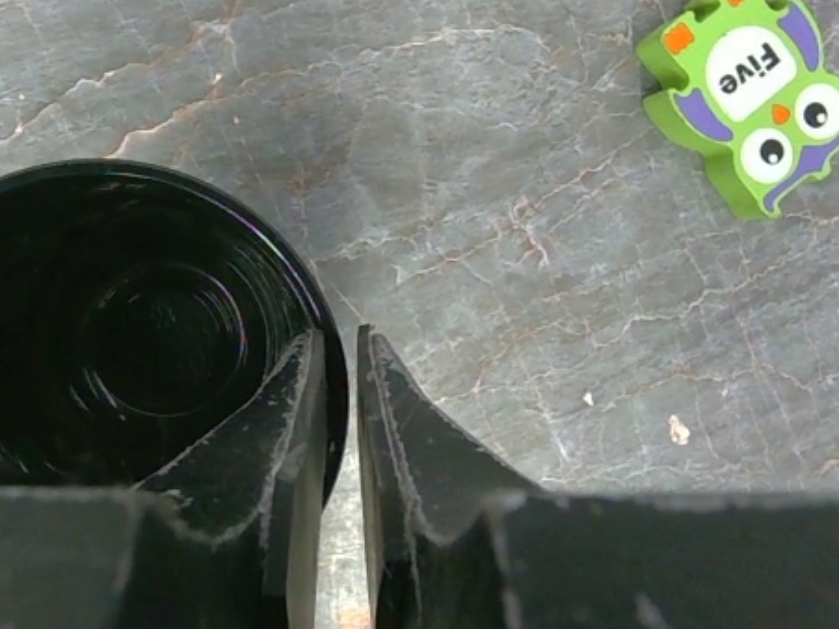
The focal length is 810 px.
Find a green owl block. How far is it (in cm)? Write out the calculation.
Position in the image: (750, 107)
Opposite edges: (685, 10), (823, 175)
Apparent span = √((823 − 685)² + (175 − 10)²) = 215 px
Physical span ≈ 6.9 cm
Distance = focal length × physical span / apparent span = 810 × 6.9 / 215 = 26.0 cm
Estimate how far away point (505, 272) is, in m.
0.27
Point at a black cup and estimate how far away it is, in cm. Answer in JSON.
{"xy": [88, 311], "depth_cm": 21.1}
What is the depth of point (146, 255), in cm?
21.8
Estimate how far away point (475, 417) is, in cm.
26.6
